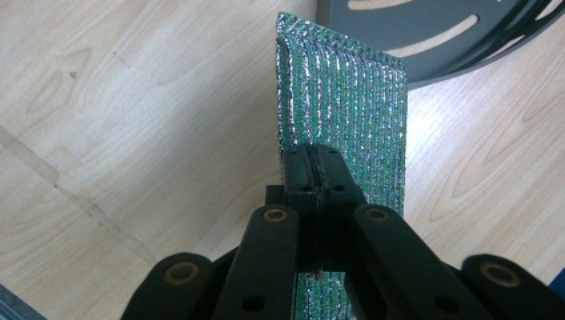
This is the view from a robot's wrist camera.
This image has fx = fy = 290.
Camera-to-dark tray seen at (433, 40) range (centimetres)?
23 cm.
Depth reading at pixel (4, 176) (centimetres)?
20 cm.
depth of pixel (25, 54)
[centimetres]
20 cm.
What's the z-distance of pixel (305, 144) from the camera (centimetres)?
12 cm.
